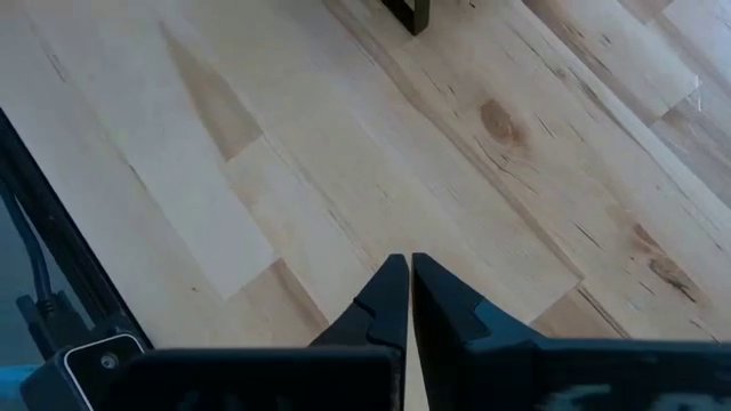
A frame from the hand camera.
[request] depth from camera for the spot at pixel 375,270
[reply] 0.220 meters
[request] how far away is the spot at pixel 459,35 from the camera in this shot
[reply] 0.237 meters
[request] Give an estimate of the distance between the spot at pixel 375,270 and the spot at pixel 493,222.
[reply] 0.075 meters
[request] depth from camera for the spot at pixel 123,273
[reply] 0.231 meters
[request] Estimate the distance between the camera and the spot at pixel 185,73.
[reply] 0.248 meters
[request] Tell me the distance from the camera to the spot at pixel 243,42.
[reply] 0.248 meters
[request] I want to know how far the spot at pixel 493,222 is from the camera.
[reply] 0.219 meters
